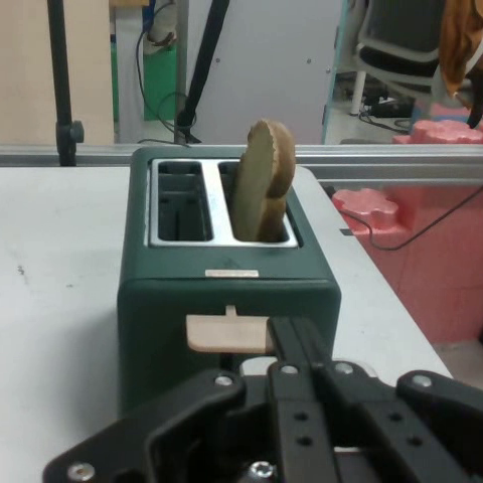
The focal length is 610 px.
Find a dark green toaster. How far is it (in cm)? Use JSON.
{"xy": [168, 303], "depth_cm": 33.9}
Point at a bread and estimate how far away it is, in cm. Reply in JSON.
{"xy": [263, 181], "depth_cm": 41.2}
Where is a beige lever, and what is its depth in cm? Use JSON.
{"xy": [219, 333], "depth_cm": 32.5}
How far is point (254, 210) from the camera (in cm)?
42.4
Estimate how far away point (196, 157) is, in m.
0.50
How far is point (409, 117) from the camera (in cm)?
293.4
